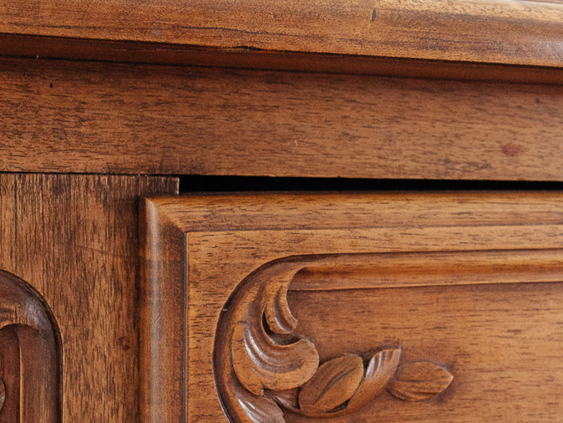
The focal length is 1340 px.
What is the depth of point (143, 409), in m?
0.578
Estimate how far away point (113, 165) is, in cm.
57.4
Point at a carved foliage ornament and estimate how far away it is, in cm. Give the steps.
Position in the image: (296, 375)
Opposite edges: (215, 362), (440, 392)
Size in pixels = √((440 - 215)² + (392 - 362)²) = 227 px
Real size ≈ 10.0 cm
Depth = focal length × real size / size in pixels = 1340 × 10.0 / 227 = 59.0 cm
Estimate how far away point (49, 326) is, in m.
0.569
